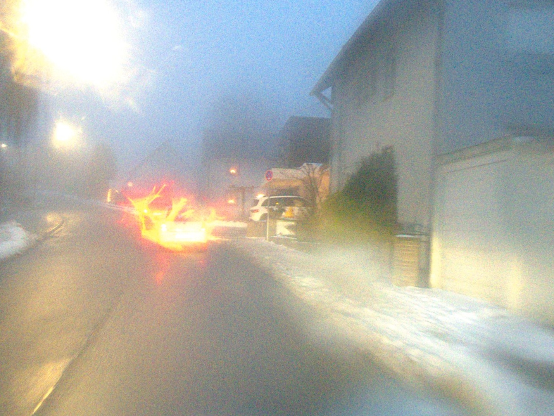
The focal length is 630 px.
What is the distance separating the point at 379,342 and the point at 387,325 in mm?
1261

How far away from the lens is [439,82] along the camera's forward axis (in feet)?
47.9

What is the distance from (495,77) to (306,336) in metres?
8.88

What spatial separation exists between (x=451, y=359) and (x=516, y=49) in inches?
412

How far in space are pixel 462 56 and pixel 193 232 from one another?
31.3ft

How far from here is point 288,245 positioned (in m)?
22.4

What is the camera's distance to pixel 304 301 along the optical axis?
10412mm

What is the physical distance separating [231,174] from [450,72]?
150 ft

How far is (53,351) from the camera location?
21.0 ft

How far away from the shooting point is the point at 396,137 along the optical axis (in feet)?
59.0

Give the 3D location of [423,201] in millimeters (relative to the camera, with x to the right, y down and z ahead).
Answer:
(3610, -164, 15631)

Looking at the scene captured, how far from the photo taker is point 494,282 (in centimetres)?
968

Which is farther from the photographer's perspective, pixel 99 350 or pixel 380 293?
pixel 380 293

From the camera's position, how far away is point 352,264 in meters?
15.1

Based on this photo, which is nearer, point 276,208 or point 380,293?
point 380,293

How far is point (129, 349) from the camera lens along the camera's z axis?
690 cm

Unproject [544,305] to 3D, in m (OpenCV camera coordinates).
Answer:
(3.48, 1.20, 8.29)

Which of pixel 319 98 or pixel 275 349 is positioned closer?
pixel 275 349

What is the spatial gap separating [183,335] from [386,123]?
42.3 feet

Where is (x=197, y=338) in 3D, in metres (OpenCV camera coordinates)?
(-0.94, 1.46, 7.31)

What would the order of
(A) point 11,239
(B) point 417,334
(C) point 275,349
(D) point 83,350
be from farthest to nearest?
(A) point 11,239
(B) point 417,334
(C) point 275,349
(D) point 83,350

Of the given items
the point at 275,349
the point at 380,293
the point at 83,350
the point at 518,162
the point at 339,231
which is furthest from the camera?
the point at 339,231

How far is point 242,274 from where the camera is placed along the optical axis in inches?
543
